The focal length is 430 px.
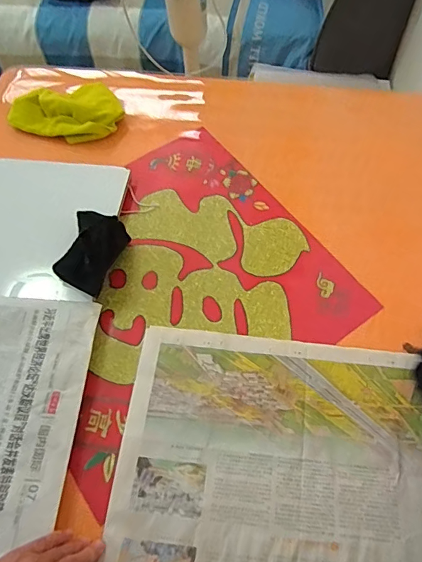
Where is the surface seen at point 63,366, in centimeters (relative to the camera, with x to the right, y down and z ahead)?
(-17.0, 9.9, 51.5)

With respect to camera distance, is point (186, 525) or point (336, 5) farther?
point (336, 5)

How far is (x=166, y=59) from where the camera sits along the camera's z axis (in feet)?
4.363

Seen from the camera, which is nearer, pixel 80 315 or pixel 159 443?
pixel 159 443

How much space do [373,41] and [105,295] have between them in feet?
3.491

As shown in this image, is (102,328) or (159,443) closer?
(159,443)

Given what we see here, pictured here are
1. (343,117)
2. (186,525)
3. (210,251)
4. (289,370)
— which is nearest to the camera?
(186,525)

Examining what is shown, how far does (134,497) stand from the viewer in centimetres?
46.0

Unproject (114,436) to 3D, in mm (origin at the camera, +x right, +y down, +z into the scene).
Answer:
(-106, 174, 494)

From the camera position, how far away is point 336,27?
3.733ft

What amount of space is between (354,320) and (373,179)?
0.809 feet

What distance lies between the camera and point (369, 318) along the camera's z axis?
550 millimetres

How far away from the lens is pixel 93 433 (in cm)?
49.6

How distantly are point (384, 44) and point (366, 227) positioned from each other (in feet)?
2.754

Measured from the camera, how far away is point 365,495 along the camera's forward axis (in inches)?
17.72

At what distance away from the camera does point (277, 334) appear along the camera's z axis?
1.779ft

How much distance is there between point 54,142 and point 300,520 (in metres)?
0.662

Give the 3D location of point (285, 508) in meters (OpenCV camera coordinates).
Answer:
(0.078, 0.235, 0.448)

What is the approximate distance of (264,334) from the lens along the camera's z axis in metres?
0.543

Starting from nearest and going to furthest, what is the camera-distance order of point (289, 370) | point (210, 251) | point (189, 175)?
point (289, 370), point (210, 251), point (189, 175)

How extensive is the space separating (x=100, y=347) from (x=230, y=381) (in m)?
0.166

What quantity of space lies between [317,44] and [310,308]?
38.52 inches

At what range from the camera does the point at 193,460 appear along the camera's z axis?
0.473m
